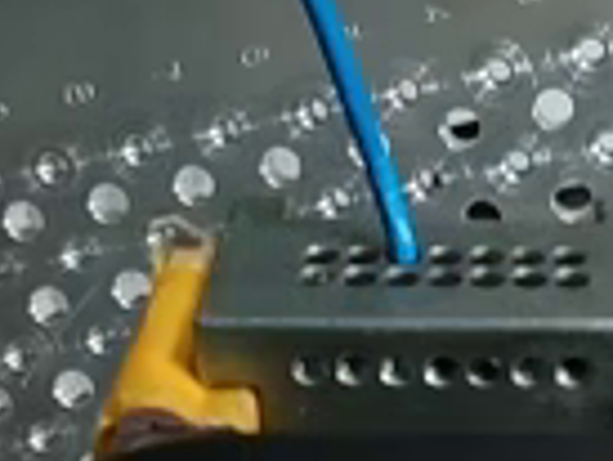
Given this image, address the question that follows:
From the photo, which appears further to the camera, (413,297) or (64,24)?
(64,24)

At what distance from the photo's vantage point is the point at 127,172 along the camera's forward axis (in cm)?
29.9

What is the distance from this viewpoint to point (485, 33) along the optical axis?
0.904 feet

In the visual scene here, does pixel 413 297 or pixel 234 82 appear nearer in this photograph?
pixel 413 297

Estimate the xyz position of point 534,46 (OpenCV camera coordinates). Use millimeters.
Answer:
(47, -38, 274)

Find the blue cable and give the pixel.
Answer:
[310,2]

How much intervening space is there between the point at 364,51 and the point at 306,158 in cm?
2.7

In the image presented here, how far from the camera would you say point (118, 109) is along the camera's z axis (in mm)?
296

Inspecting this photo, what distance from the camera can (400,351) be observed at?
116 mm

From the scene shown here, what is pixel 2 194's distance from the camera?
0.306m

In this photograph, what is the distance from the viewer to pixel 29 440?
0.319 metres

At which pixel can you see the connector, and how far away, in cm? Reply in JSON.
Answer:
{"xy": [436, 275], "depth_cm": 12.1}

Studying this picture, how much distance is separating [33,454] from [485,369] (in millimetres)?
220

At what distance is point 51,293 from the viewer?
0.310m

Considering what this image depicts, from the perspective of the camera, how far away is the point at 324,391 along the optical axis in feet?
0.390

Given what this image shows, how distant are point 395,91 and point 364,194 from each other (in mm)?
24

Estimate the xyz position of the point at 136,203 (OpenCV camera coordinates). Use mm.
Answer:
(-37, -6, 300)
